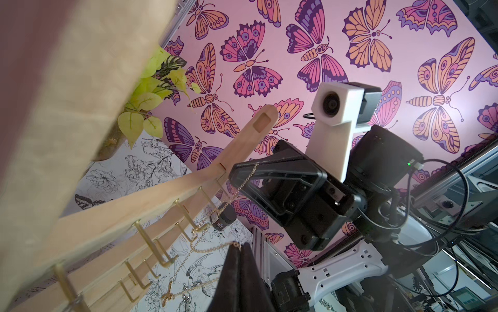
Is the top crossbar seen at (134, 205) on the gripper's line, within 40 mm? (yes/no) no
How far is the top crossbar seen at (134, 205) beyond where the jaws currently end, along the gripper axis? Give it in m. around 0.021 m
